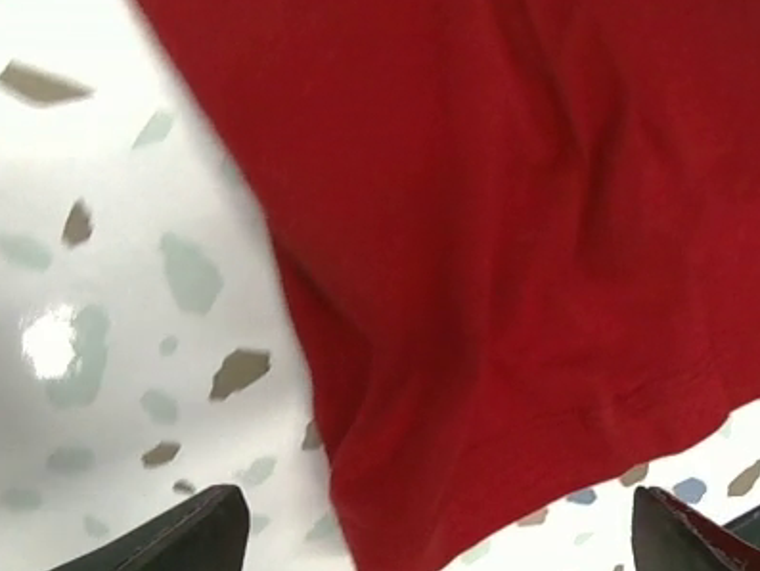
What is the current distance between the fingertips and the crimson cloth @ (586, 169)? Answer: 10.6 centimetres
